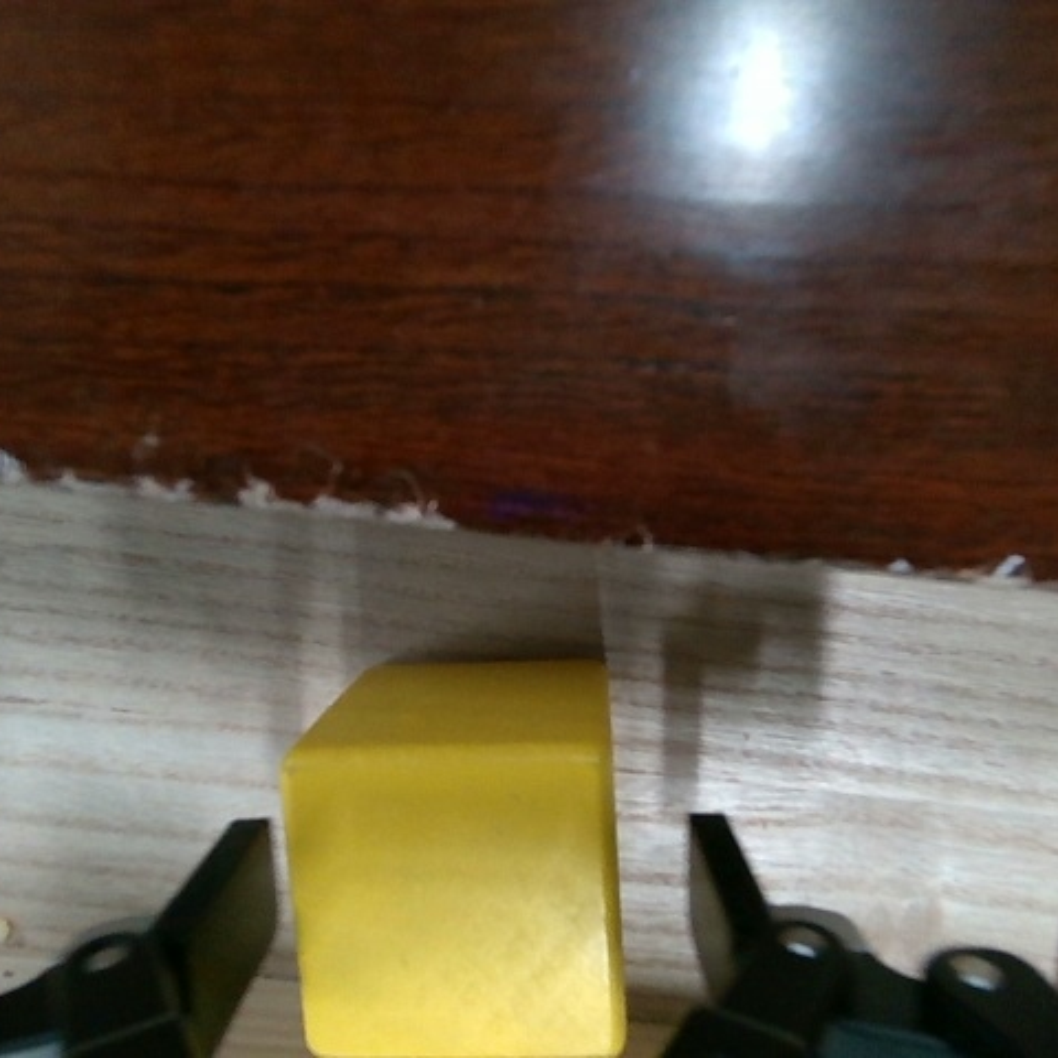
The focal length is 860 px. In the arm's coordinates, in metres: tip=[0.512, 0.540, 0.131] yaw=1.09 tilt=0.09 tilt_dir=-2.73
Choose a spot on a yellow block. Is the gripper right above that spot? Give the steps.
Yellow block: pixel (450, 792)
Spot straight below the gripper: (480, 842)
Error right in the picture ≈ 0.001 m
Error up in the picture ≈ 0.023 m
Picture right, in the arm's axes = (cos(yaw), sin(yaw)) = (cos(1.09), sin(1.09)) = (0.462, 0.887)
Picture up, in the arm's axes = (-sin(yaw), cos(yaw)) = (-0.887, 0.462)
Move = error right × picture right + error up × picture up = 0.001 × (0.462, 0.887) + 0.023 × (-0.887, 0.462) = (-0.020, 0.012) m
Goal = tip + move = (0.512, 0.540) + (-0.020, 0.012) = (0.492, 0.552) m
Length of the move = √((-0.020)² + 0.012²) = 0.023 m
Lined up (within 0.02 m)? 0.023 ≥ 0.02, so no
